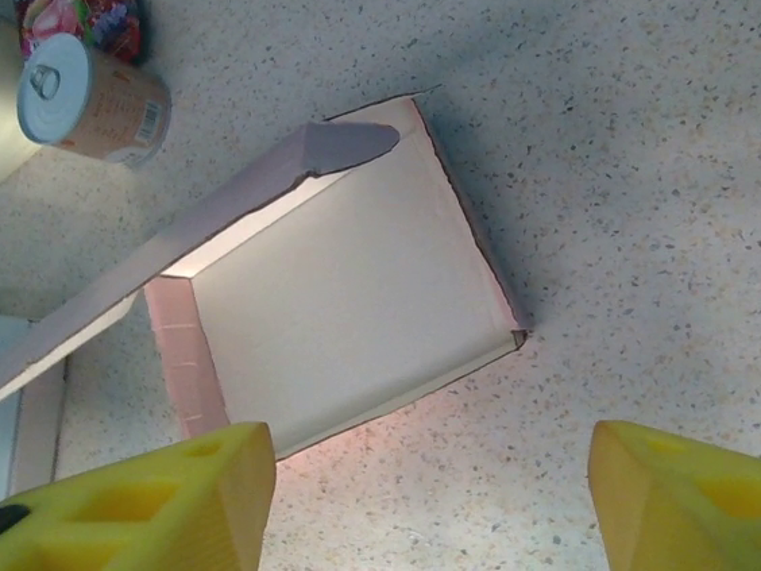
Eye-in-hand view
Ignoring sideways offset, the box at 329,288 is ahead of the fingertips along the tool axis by 7.7 inches.
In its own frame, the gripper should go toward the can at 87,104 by 8.5 inches left and 0.4 inches up.
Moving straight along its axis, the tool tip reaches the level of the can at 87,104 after 10.6 inches.
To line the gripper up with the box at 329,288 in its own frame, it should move 2.2 inches left and 3.2 inches down.
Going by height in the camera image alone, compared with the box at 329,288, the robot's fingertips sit lower.
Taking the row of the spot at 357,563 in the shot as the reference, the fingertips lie above it.
